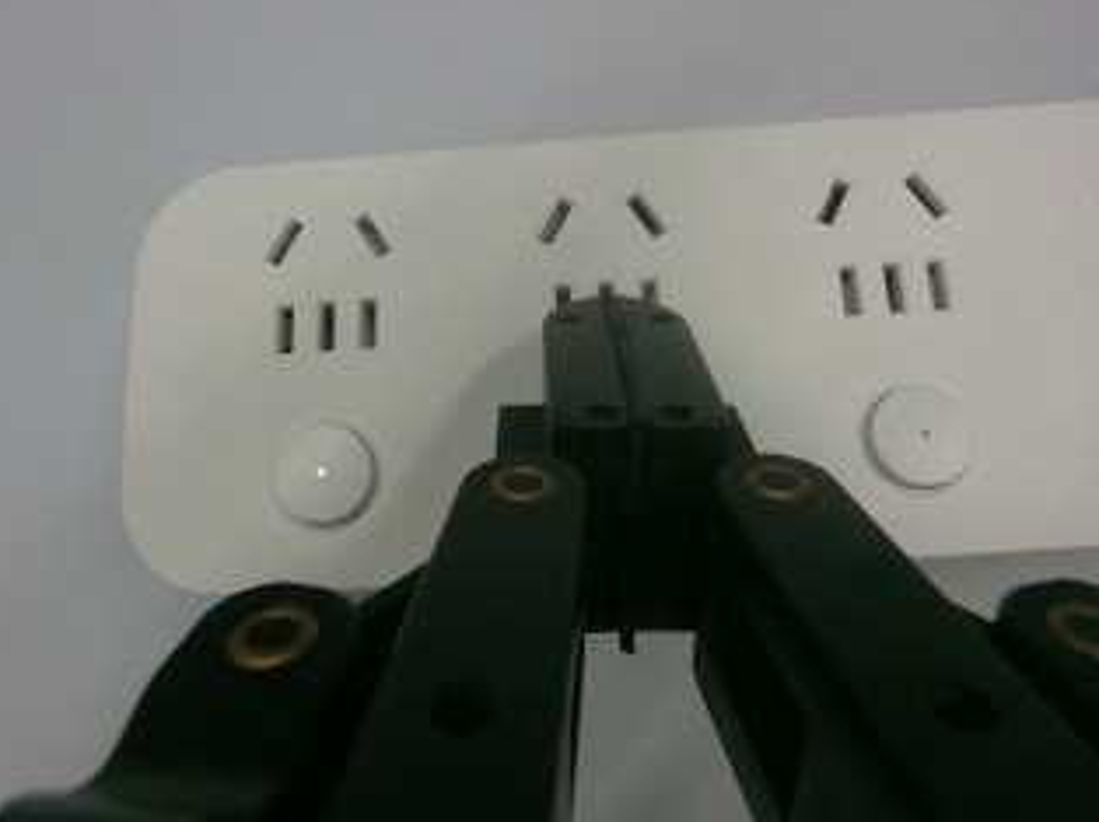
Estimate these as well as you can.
[request] Suppose I rotate this shot 90° counterclockwise to make it portrait. Will the power strip sit lower or higher in the frame than the round button at (327, 470)?
[reply] Higher.
[request] Does the round button at (327, 470) sit sideways between the power strip and the image's left edge?
[reply] Yes.
[request] A caption banner slides in from one edge of the photo. From which edge, top or bottom, must it come to cover the round button at (327, 470) before the power strip?
[reply] Bottom.
